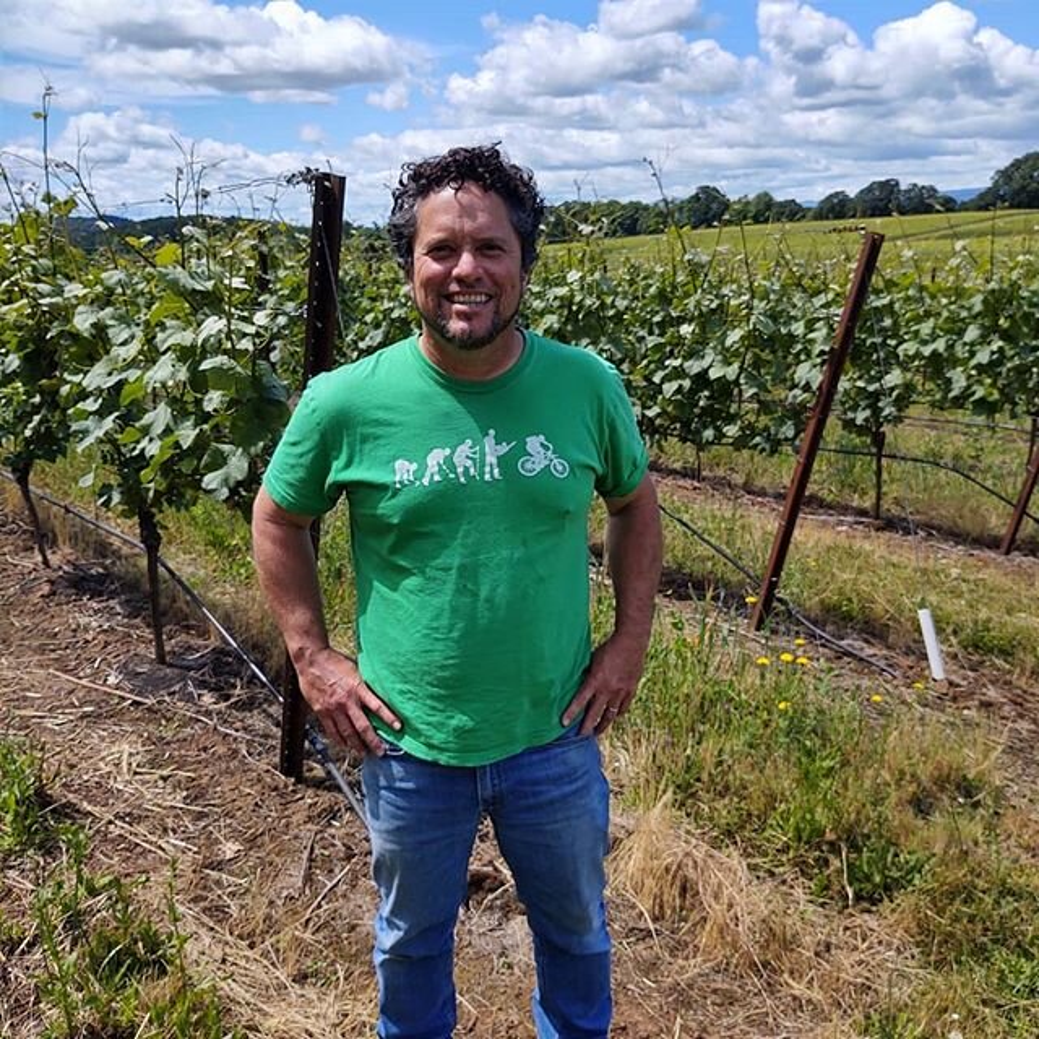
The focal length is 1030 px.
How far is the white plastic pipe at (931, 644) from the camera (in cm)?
448.8
